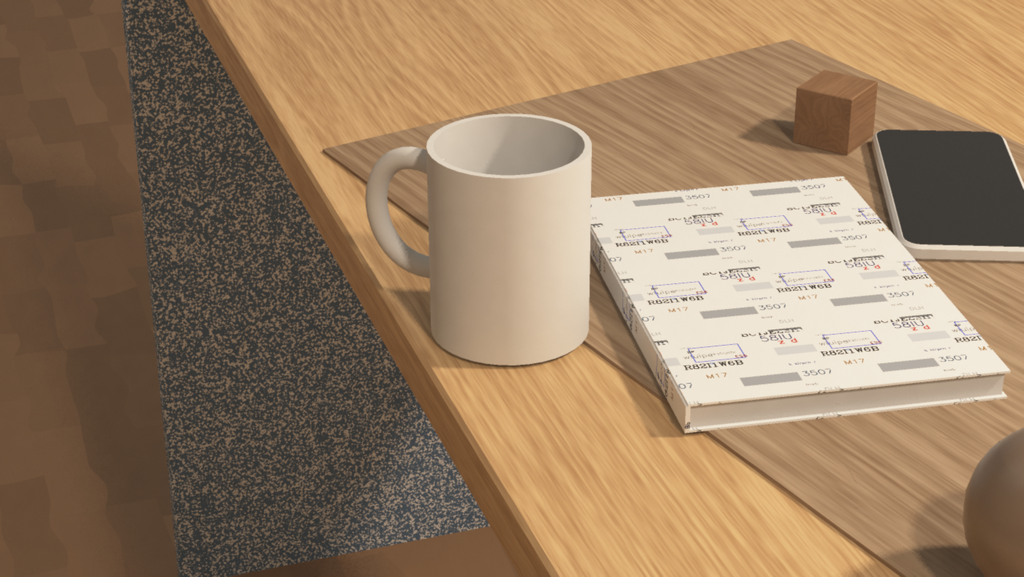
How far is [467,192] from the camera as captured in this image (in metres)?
0.817

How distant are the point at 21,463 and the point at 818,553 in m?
1.522

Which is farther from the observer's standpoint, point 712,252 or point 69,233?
point 69,233

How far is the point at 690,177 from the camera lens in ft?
3.369

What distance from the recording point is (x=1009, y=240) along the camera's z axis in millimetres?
939

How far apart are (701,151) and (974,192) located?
0.150 meters

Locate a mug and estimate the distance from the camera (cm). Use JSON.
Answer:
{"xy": [499, 235], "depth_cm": 82.1}

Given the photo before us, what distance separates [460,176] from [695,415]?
0.455 feet

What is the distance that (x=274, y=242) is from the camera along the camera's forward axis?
5.824 ft

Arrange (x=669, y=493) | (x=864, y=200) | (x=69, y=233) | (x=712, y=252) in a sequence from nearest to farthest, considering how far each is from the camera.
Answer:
(x=669, y=493) → (x=712, y=252) → (x=864, y=200) → (x=69, y=233)

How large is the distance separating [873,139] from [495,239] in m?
0.313

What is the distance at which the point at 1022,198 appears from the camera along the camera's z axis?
982 millimetres

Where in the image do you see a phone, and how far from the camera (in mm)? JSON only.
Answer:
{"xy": [952, 194], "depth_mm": 987}

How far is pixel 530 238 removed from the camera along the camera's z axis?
822mm

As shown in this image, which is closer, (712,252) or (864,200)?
(712,252)

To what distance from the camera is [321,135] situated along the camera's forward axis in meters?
1.085

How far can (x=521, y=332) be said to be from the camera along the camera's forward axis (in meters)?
0.842

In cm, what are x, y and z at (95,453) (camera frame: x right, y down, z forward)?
(-45.1, 17.9, 212.0)

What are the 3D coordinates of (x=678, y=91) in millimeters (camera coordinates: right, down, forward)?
(97, -114, 1136)
